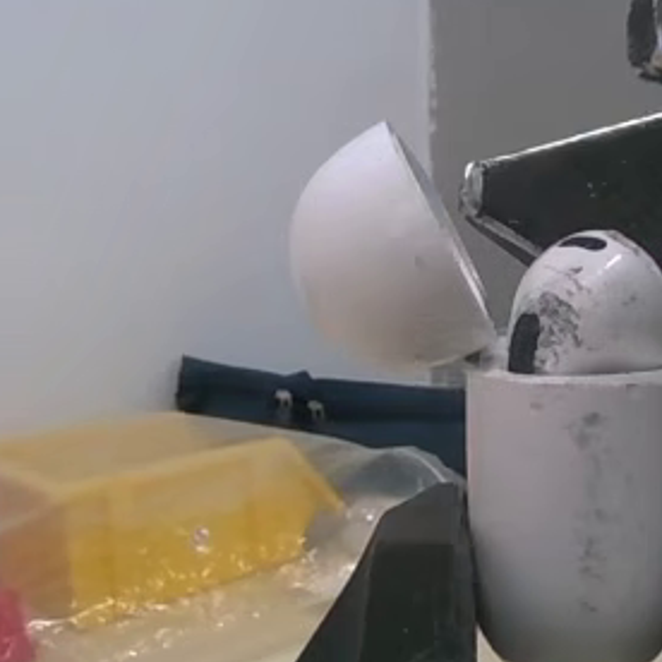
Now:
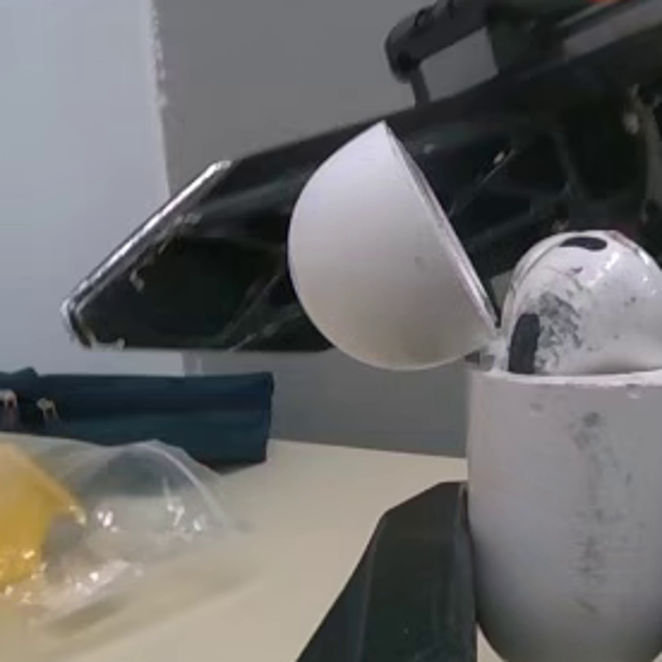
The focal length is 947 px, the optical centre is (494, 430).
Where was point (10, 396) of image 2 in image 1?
[286, 396]
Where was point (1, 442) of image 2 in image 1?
[279, 437]
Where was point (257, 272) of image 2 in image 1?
hidden
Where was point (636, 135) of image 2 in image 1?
moved
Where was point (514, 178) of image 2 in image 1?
moved
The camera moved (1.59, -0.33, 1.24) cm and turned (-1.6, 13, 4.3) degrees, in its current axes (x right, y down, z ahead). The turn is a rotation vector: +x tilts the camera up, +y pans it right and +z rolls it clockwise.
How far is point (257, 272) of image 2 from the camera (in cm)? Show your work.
In image 1: hidden, so can't triangulate
Estimated depth: about 12.9 cm
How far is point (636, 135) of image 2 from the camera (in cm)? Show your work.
In image 1: it moved, so can't triangulate
Estimated depth: about 15.1 cm
